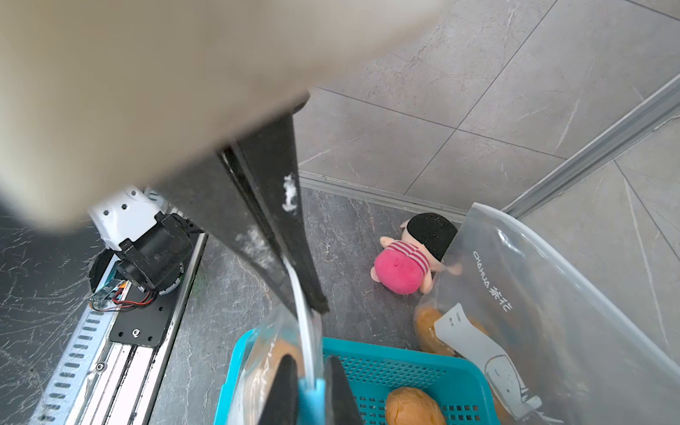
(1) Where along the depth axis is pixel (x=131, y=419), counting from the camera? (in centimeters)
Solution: 36.4 cm
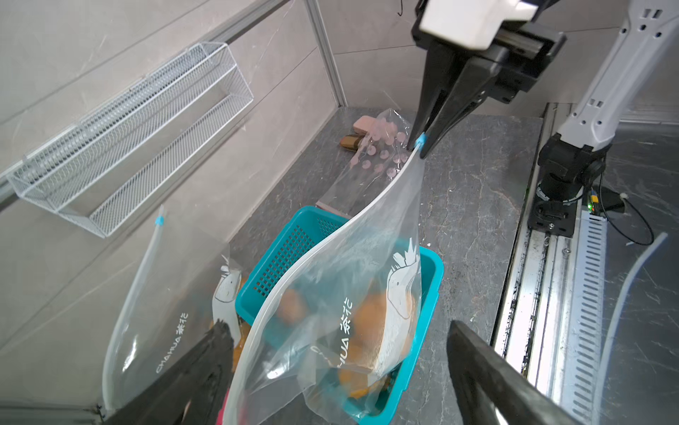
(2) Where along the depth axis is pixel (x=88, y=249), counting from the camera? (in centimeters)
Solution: 51.4 cm
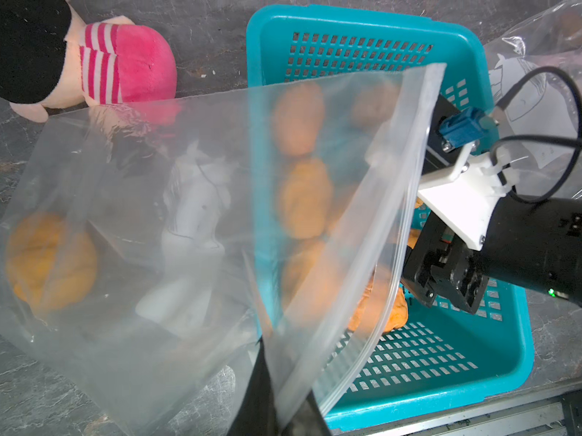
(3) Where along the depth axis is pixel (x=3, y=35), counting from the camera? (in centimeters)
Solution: 20.1 cm
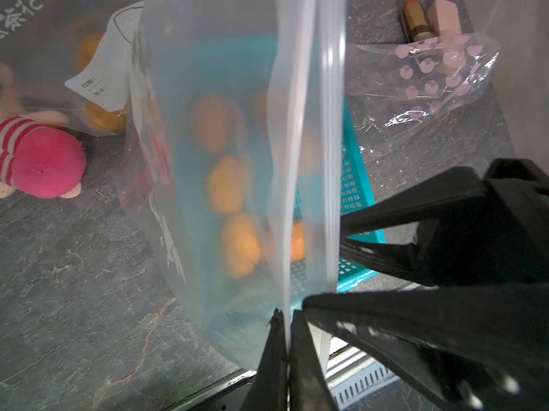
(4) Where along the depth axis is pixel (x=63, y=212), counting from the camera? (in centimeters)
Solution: 36.0 cm
